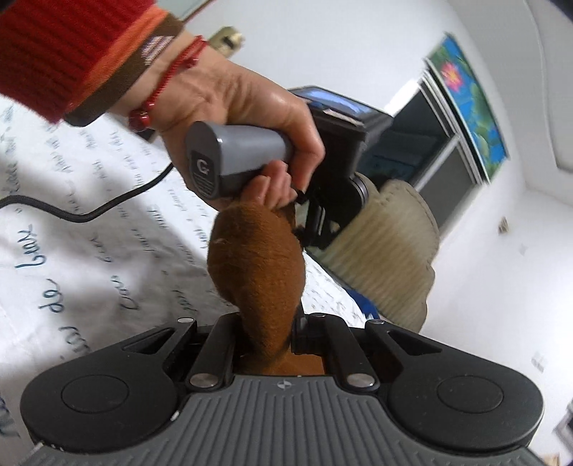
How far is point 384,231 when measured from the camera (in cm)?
163.3

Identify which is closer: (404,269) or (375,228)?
(375,228)

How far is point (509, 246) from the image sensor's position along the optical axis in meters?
1.978

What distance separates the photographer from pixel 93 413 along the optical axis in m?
0.037

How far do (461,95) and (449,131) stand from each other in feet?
1.028

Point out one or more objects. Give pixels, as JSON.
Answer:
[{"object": "dark window", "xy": [440, 157]}]

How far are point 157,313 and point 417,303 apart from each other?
89.57 inches

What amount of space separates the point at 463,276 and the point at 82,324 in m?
2.754

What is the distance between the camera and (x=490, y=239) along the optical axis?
211.9 cm

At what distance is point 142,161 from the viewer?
389 millimetres

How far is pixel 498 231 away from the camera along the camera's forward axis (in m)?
2.126

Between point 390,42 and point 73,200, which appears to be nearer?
point 73,200

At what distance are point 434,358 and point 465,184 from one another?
2.321 meters

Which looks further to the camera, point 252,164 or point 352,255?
point 352,255

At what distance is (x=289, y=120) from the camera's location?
0.144 metres

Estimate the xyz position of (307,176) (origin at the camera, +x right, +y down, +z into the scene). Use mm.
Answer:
(16, -41, 170)

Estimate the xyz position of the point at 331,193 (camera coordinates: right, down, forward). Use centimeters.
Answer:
(4.0, -3.8, 21.1)

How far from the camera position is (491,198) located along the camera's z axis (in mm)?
1915
